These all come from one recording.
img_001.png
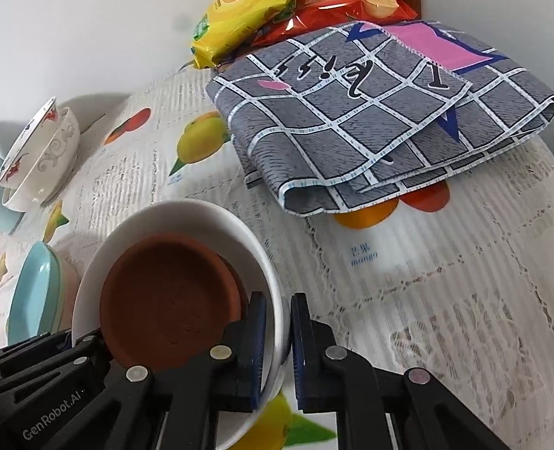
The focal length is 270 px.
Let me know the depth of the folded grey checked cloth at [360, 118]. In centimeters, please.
roughly 16.6 cm
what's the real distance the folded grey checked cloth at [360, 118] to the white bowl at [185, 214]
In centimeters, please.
roughly 12.7 cm
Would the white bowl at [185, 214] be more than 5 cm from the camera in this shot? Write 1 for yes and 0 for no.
1
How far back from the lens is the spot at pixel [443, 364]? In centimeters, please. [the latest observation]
roughly 10.9 cm
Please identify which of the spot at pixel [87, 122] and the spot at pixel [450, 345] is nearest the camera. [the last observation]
the spot at pixel [450, 345]
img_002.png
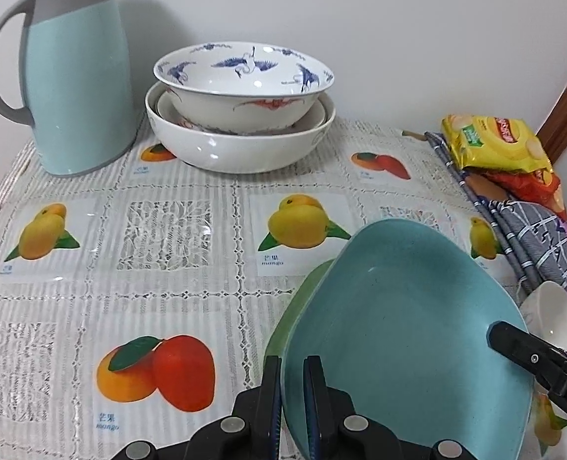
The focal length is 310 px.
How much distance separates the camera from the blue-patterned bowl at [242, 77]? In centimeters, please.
roughly 35.0 cm
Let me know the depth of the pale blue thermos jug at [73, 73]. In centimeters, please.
roughly 20.2 cm
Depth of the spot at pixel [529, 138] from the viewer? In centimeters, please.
roughly 35.8 cm
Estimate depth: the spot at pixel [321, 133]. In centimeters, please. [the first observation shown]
roughly 16.3 cm
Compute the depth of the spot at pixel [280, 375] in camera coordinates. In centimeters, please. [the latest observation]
roughly 9.6 cm
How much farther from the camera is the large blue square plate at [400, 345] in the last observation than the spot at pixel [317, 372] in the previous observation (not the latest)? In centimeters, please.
7.4 cm
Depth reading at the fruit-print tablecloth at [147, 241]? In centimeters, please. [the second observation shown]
roughly 23.7 cm
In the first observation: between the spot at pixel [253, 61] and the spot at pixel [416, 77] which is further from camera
the spot at pixel [253, 61]
